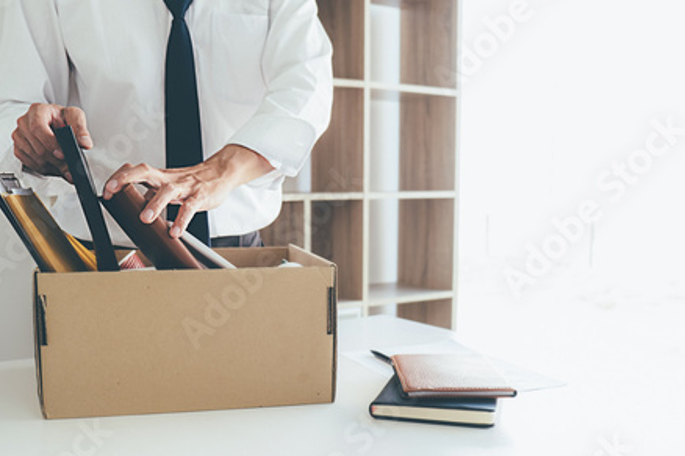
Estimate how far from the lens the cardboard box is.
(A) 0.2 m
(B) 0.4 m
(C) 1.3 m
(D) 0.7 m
C
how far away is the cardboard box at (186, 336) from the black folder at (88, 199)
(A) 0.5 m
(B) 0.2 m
B
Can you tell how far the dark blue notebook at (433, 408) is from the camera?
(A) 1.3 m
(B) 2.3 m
A
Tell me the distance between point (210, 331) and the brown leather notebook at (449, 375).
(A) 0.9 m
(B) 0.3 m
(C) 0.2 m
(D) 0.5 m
B
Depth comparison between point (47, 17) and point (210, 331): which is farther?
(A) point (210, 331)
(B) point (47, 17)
B
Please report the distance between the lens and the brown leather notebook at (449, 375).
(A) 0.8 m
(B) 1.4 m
B
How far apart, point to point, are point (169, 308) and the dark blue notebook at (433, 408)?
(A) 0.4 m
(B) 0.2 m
A
